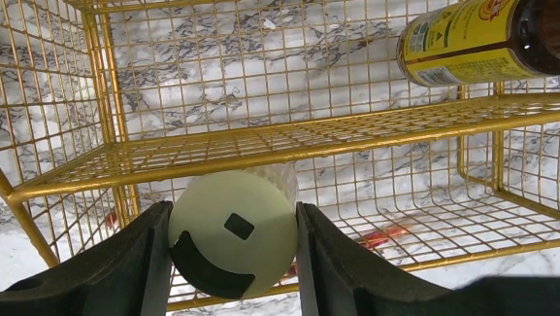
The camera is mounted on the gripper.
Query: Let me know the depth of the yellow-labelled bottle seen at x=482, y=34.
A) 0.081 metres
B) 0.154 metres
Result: B
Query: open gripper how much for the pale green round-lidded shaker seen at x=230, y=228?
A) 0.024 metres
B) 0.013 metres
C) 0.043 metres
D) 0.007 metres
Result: C
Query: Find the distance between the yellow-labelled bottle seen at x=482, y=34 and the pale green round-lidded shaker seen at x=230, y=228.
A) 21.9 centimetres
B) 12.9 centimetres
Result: B
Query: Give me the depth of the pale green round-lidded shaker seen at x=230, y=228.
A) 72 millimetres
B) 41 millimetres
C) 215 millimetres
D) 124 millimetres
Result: D
